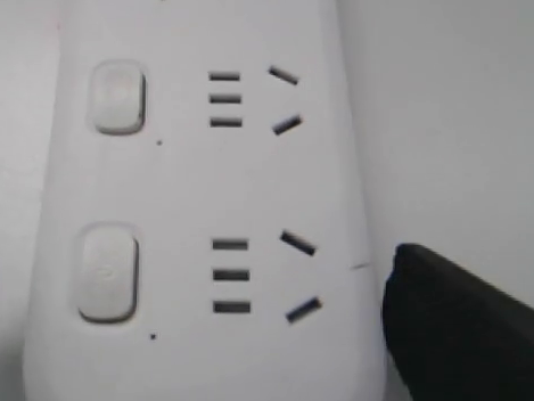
If we cropped this photo down to only its left half, would the switch at (x=109, y=264) still be in it?
Yes
Would 'it's to the left of the power strip at (x=205, y=307)' be a correct hint for locating the switch at (x=109, y=264) in this photo?
Yes
